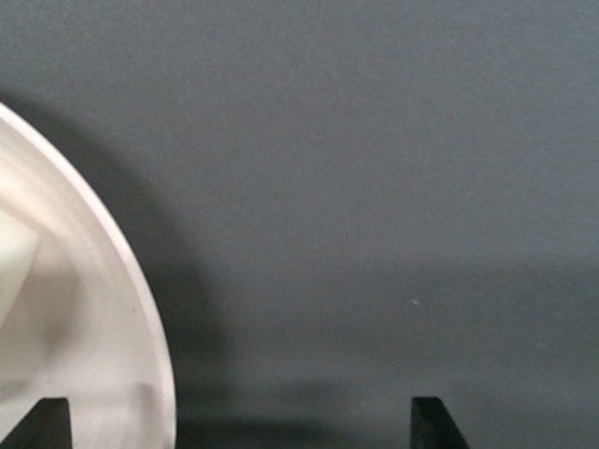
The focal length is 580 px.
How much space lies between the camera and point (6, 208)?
15.4 centimetres

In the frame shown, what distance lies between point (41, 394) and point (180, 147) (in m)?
0.084

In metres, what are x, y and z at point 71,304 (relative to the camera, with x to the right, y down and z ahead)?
(-0.065, 0.023, 0.162)

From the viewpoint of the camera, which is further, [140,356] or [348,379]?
[348,379]

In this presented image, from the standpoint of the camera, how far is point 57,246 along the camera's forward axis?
15.6 cm

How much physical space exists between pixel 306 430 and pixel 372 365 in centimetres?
3.0

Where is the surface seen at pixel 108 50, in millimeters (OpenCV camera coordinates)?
(-55, -50, 162)

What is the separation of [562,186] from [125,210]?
0.128 meters

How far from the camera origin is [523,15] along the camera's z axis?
0.534ft

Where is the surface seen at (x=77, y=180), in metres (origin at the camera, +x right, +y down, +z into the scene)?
(-0.054, -0.011, 0.138)

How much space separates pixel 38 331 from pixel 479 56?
15.0 centimetres

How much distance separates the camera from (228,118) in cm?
16.6

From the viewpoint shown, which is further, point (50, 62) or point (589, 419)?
point (589, 419)

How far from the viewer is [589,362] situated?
0.594 ft

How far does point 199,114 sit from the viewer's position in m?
0.166

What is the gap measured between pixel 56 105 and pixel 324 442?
0.132 metres

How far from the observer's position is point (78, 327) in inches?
6.37

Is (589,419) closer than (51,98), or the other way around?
(51,98)

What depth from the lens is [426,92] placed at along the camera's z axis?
0.166 metres

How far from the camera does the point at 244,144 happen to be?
168 mm

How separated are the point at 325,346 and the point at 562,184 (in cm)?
8.4
